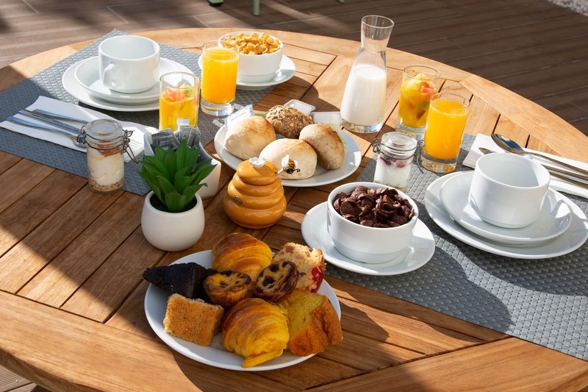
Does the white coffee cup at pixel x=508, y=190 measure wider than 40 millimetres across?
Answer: Yep
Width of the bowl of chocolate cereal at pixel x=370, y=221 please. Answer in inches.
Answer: About 4.2 inches
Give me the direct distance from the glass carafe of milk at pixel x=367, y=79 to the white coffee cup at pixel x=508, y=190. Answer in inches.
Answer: About 13.9 inches
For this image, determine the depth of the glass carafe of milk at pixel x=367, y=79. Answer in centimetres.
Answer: About 155.7 centimetres
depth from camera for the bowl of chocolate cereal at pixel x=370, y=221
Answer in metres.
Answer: About 1.240 metres
